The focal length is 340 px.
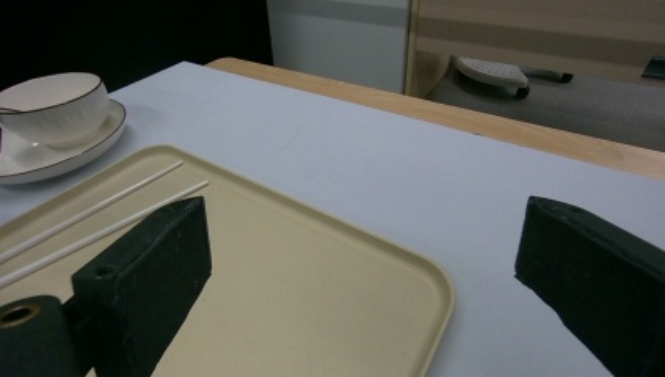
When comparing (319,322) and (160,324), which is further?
(319,322)

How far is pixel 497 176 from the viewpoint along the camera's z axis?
34.4cm

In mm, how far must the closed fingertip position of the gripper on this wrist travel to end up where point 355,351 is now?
143

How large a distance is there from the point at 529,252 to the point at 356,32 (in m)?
1.522

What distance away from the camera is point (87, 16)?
3.289ft

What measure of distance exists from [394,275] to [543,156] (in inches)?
9.21

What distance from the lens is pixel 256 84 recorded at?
55.0 cm

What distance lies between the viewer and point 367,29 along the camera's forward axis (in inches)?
55.77

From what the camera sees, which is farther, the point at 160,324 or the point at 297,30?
the point at 297,30

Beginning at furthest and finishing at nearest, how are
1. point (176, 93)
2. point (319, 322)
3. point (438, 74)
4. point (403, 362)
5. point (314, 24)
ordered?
point (438, 74)
point (314, 24)
point (176, 93)
point (319, 322)
point (403, 362)

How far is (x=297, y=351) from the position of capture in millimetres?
219

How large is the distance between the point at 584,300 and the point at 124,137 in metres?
0.496

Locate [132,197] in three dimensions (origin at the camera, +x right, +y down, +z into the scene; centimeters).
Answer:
(-20.3, 0.9, 34.5)

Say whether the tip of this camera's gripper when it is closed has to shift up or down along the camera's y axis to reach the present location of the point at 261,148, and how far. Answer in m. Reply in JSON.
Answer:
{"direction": "up", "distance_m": 0.053}

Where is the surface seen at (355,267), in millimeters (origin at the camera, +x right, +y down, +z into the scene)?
(18, 62, 265)

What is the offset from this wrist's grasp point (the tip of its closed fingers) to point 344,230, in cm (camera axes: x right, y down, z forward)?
(0.2, 2.9, 17.7)

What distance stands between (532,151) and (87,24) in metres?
1.228

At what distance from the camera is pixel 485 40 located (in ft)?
4.111

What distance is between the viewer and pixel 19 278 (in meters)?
0.273

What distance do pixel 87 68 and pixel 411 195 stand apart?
1.168 metres

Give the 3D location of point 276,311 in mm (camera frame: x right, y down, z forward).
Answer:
(-39, 87, 240)

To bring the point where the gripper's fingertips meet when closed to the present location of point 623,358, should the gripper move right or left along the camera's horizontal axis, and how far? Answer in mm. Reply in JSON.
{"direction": "right", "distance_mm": 47}

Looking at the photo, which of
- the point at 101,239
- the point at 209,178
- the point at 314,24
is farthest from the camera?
the point at 314,24

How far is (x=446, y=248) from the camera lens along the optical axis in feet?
0.907

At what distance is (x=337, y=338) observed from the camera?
0.223 meters

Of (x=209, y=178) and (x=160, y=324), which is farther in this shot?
(x=209, y=178)

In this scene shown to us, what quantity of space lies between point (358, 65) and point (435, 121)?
1.170 m
